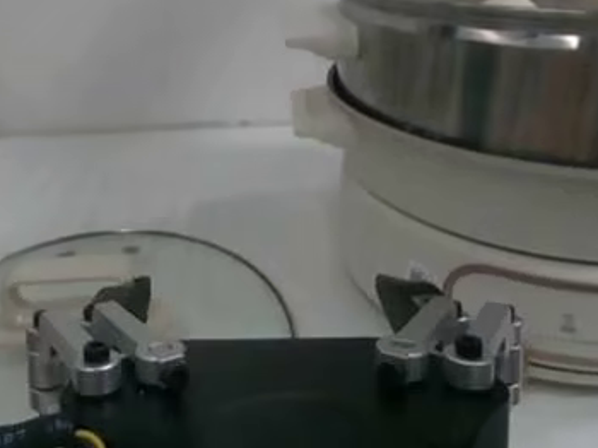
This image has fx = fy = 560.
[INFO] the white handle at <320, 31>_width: 4.2 centimeters
